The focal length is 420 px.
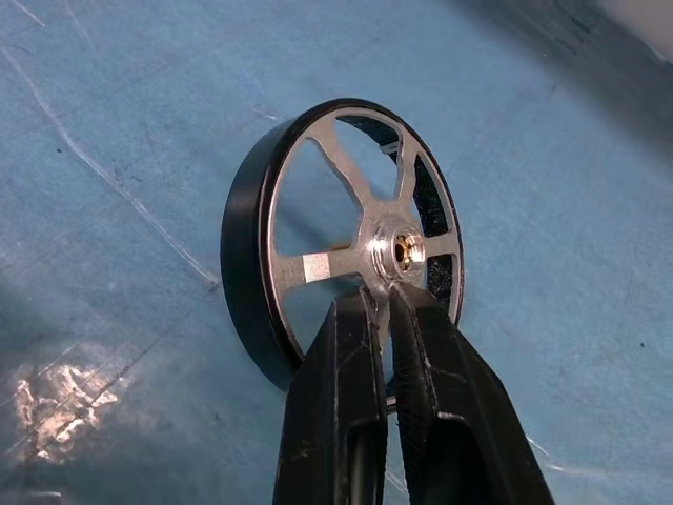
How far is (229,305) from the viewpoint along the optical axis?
102 mm

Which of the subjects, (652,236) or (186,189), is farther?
(652,236)

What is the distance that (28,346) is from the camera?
101 mm

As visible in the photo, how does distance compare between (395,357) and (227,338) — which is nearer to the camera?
(395,357)

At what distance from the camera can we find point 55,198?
120 millimetres

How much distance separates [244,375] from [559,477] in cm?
10.9

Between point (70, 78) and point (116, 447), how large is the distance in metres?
0.12

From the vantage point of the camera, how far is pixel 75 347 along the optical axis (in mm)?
105

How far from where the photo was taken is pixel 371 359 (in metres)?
0.07

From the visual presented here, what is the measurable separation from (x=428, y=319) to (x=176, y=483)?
0.07 metres

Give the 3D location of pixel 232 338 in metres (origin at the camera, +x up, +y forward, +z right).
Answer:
(-0.024, 0.120, -0.029)

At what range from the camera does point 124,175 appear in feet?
0.43

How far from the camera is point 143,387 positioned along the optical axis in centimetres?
10.6

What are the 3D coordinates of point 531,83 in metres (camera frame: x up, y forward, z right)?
(0.107, 0.254, 0.123)

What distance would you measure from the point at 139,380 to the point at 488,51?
261 millimetres

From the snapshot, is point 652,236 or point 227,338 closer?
point 227,338

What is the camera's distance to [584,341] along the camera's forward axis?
6.71 inches

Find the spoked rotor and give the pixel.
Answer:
[347, 237]
